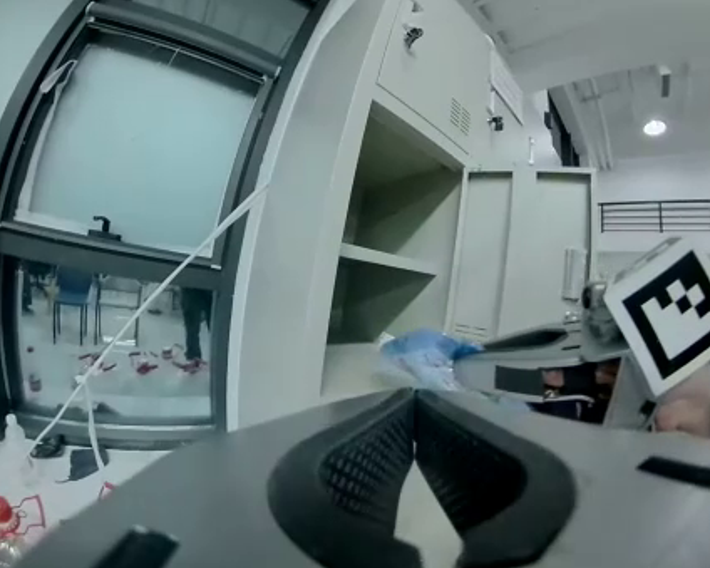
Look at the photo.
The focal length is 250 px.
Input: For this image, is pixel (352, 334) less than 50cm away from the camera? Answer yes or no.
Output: no
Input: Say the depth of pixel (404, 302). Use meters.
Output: Looks like 0.587m.
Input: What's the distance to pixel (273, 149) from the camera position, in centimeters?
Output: It's roughly 84.5cm from the lens.
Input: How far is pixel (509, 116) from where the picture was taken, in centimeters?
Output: 54.5cm, roughly.
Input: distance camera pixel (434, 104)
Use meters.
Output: Depth: 0.384m.
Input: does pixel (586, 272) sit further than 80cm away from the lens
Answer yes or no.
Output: no
